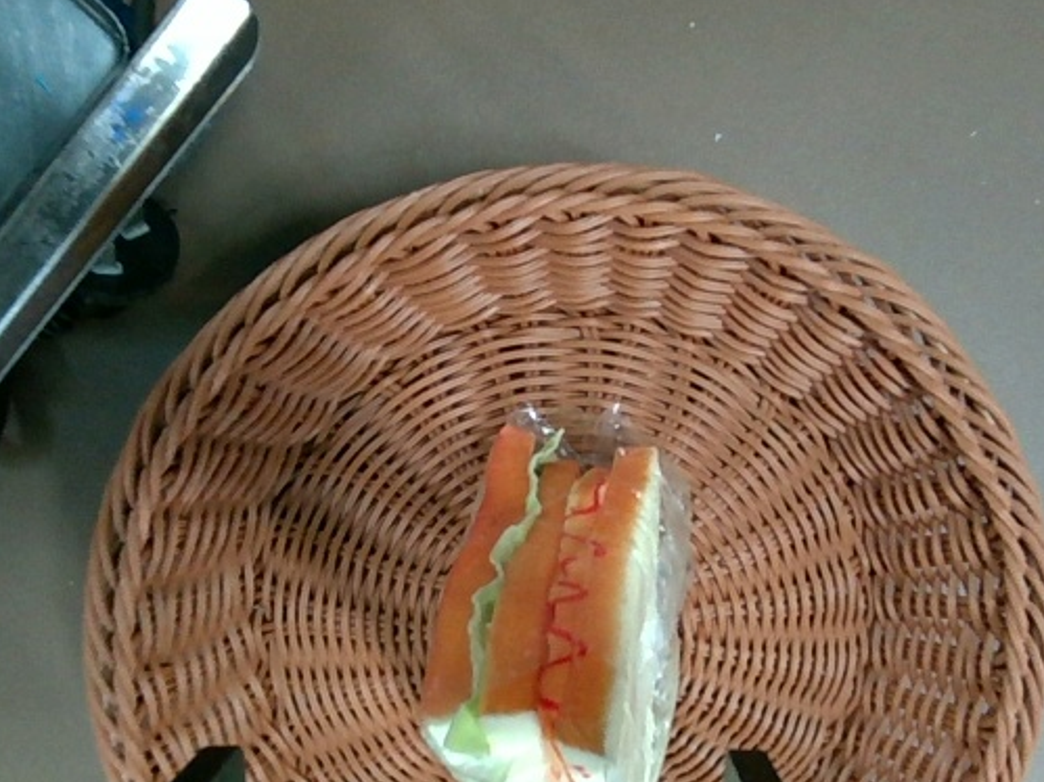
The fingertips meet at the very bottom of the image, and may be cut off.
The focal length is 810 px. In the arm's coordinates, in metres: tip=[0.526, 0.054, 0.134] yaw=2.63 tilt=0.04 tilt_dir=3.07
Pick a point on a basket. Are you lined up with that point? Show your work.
Basket: at (254, 475)
Spot straight below the gripper: (492, 754)
Error right in the image ≈ -0.079 m
Error up in the image ≈ 0.047 m
Image right, in the arm's axes = (cos(yaw), sin(yaw)) = (cos(2.63), sin(2.63)) = (-0.872, 0.490)
Image up, in the arm's axes = (-sin(yaw), cos(yaw)) = (-0.490, -0.872)
Move = error right * image right + error up * image up = -0.079 * (-0.872, 0.490) + 0.047 * (-0.490, -0.872) = (0.046, -0.080) m
Goal = tip + move = (0.526, 0.054) + (0.046, -0.080) = (0.572, -0.026) m
Distance to move = sqrt(0.046^2 + (-0.080)^2) = 0.092 m
Lined up (within 0.02 m)? 0.092 >= 0.02, so no
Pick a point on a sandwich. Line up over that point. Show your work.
Sandwich: at (555, 630)
Spot straight below the gripper: (492, 754)
Error right in the image ≈ 0.014 m
Error up in the image ≈ 0.020 m
Image right, in the arm's axes = (cos(yaw), sin(yaw)) = (cos(2.63), sin(2.63)) = (-0.872, 0.490)
Image up, in the arm's axes = (-sin(yaw), cos(yaw)) = (-0.490, -0.872)
Move = error right * image right + error up * image up = 0.014 * (-0.872, 0.490) + 0.020 * (-0.490, -0.872) = (-0.022, -0.011) m
Goal = tip + move = (0.526, 0.054) + (-0.022, -0.011) = (0.504, 0.043) m
Distance to move = sqrt((-0.022)^2 + (-0.011)^2) = 0.025 m
Lined up before the move (within 0.02 m)? 0.025 >= 0.02, so no
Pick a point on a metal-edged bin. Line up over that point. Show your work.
Metal-edged bin: at (26, 224)
Spot straight below the gripper: (492, 754)
Error right in the image ≈ -0.111 m
Error up in the image ≈ 0.114 m
Image right, in the arm's axes = (cos(yaw), sin(yaw)) = (cos(2.63), sin(2.63)) = (-0.872, 0.490)
Image up, in the arm's axes = (-sin(yaw), cos(yaw)) = (-0.490, -0.872)
Move = error right * image right + error up * image up = -0.111 * (-0.872, 0.490) + 0.114 * (-0.490, -0.872) = (0.041, -0.154) m
Goal = tip + move = (0.526, 0.054) + (0.041, -0.154) = (0.567, -0.100) m
Distance to move = sqrt(0.041^2 + (-0.154)^2) = 0.159 m
Lined up before the move (within 0.02 m)? 0.159 >= 0.02, so no
